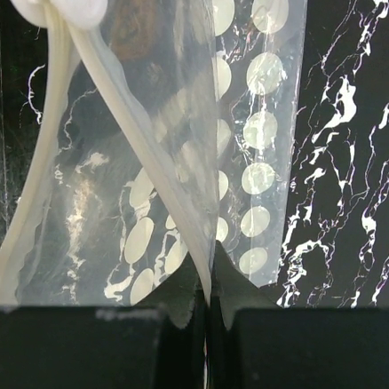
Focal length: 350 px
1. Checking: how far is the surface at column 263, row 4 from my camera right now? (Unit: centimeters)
23 centimeters
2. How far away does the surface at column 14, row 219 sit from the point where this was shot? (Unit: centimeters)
24 centimeters
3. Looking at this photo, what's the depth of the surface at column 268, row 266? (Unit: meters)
0.33 meters
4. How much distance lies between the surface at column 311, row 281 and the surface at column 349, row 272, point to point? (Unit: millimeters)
53 millimeters
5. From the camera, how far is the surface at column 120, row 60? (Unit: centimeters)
22 centimeters
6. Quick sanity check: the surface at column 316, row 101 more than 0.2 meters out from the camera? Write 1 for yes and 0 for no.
1
